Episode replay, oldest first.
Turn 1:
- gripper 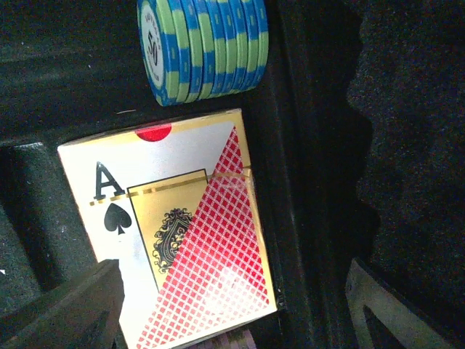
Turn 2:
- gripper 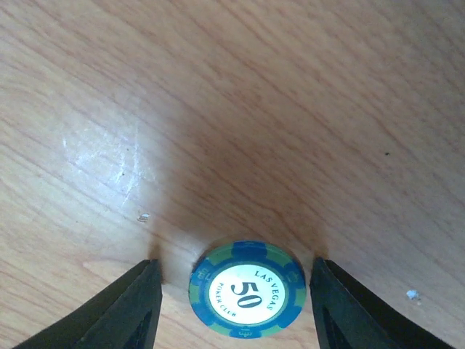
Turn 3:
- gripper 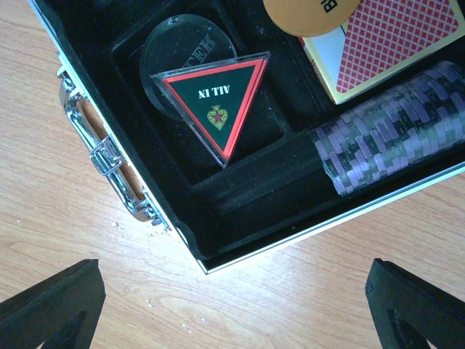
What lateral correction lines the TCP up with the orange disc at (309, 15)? 0.034 metres right
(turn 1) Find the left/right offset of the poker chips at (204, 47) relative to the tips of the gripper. 0.010 metres left
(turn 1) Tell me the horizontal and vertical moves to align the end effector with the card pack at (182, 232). 0.021 metres left, 0.004 metres up
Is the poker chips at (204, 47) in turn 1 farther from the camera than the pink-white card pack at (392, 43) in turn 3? no
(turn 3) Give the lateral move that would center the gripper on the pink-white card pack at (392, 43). 0.074 metres right
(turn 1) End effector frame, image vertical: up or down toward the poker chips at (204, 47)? up
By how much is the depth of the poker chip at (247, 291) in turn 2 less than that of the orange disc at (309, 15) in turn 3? 0.047 metres
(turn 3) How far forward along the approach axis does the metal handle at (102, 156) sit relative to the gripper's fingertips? 0.112 metres
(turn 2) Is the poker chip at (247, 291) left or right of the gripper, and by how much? 0.004 metres right
